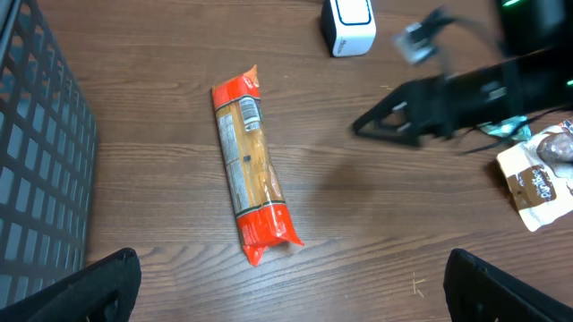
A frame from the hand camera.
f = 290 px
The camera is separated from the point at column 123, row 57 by 51.6 cm.
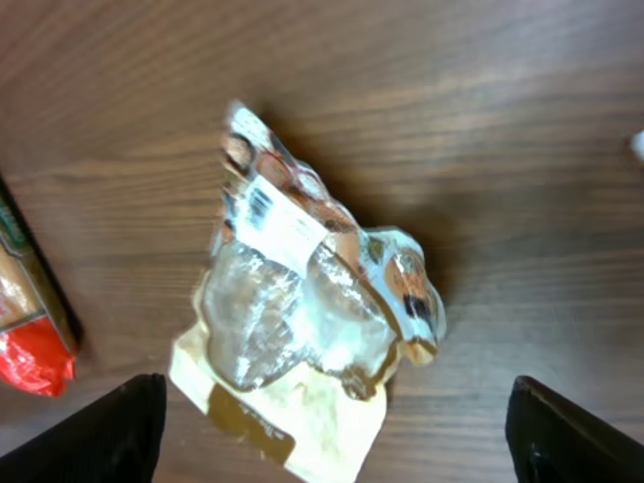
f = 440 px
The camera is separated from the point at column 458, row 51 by 18.7 cm.
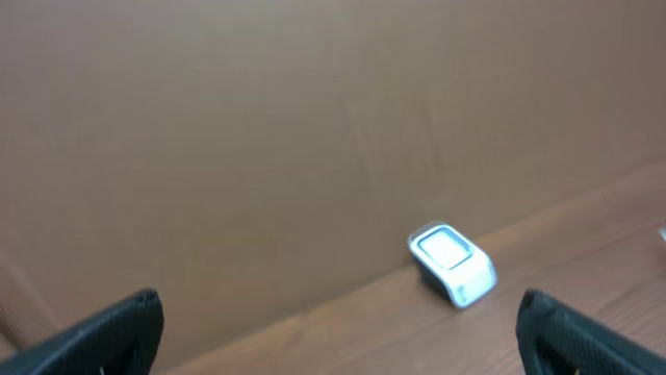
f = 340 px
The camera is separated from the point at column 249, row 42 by 54.3 cm.
